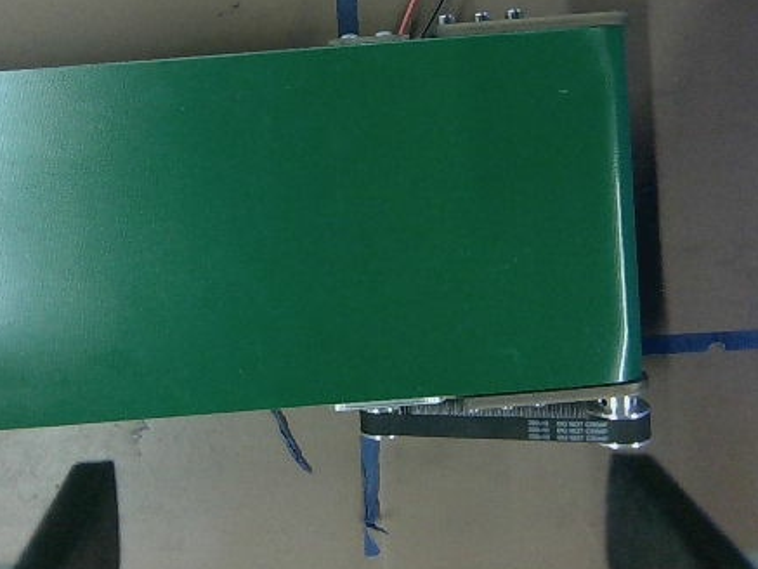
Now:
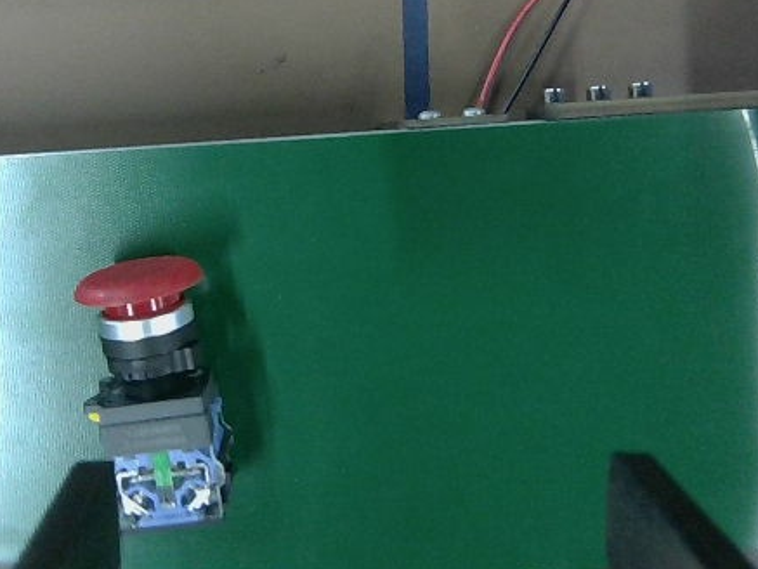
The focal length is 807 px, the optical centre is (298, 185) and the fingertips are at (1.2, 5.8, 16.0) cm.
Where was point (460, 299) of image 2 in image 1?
[368, 180]
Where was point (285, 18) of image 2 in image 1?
out of view
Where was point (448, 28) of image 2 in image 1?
out of view
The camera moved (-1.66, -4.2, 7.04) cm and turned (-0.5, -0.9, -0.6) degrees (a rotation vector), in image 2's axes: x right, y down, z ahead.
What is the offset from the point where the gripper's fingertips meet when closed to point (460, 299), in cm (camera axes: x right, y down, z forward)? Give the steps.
Same point in image 1: (368, 180)
Lens distortion: small
Corrected for the turn = (368, 180) rotated by (0.5, 0.9, 0.6) degrees = (381, 174)
Disparity in y = 174 − 299 = -125 px
Pixels from centre = 174 − 185 = -11 px
Depth = (focal length × move down − pixels from centre × move ahead) / disparity = (807 × (-4.2) − (-11) × 7.04) / (-125) = (-3389.4 − (-77.44)) / (-125) = -3311.96 / (-125) = 26.5 cm
Right of the camera = (x − centre x) × depth / focal length = (460 − 298) × 26.5 / 807 = 5.3 cm
Down from the camera = (y − centre y) × depth / focal length = (299 − 185) × 26.5 / 807 = 3.7 cm
From the fingertips = (right, down, depth) − fingertips = (5.3, 3.7, 26.5) − (1.2, 5.8, 16.0) = (4.1, -2.1, 10.5) cm
Between the fingers? no
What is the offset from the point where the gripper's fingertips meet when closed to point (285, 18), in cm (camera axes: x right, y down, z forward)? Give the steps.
Same point in image 1: out of view, so can't triangulate
Depth ≈ 32.9 cm
Right of the camera = (x − centre x) × depth / focal length = (285 − 298) × 32.9 / 807 = -0.5 cm
Down from the camera = (y − centre y) × depth / focal length = (18 − 185) × 32.9 / 807 = -6.8 cm
From the fingertips = (right, down, depth) − fingertips = (-0.5, -6.8, 32.9) − (1.2, 5.8, 16.0) = (-1.7, -12.6, 16.9) cm
Between the fingers? no
